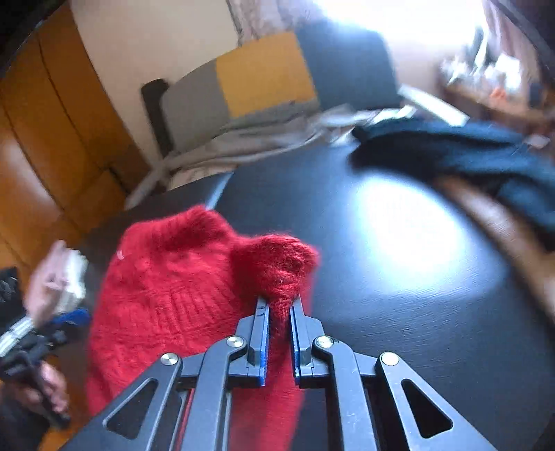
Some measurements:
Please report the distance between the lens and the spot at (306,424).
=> That's 117 mm.
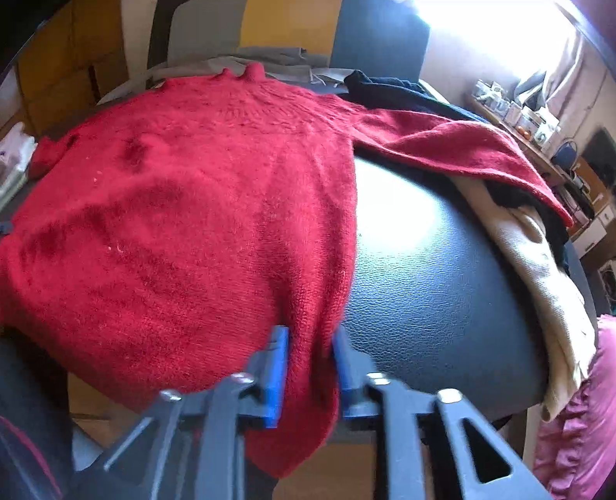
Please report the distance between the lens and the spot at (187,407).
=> That's 58 mm.
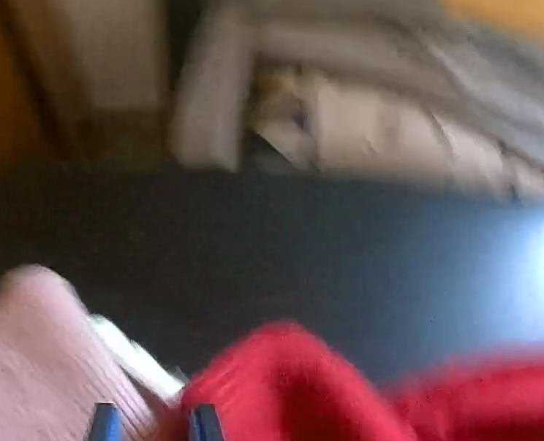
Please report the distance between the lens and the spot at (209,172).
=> That's 452 mm.
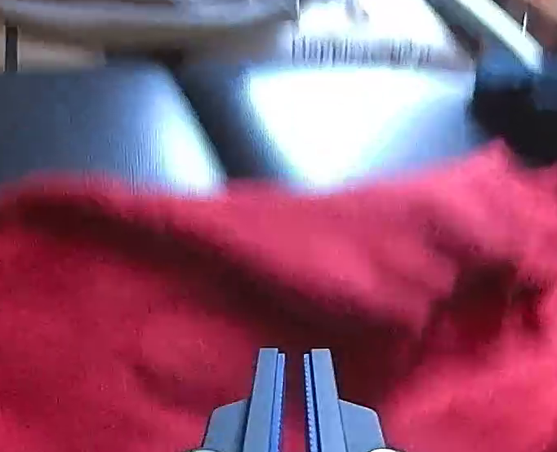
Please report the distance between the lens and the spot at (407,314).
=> That's 188 mm.
